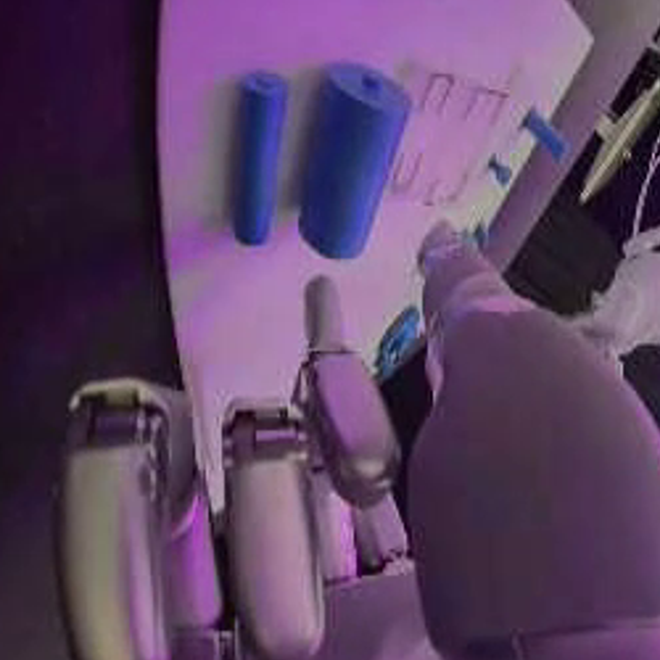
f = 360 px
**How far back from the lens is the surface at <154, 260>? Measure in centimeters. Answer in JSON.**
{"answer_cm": 12.8}

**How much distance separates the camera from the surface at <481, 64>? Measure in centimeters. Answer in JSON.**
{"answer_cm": 17.3}

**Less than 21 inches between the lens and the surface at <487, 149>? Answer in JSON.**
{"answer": true}

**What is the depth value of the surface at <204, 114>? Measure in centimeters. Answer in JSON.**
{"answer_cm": 10.4}

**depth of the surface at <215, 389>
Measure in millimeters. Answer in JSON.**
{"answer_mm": 202}

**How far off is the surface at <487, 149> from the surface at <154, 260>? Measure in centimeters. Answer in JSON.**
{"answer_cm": 23.1}

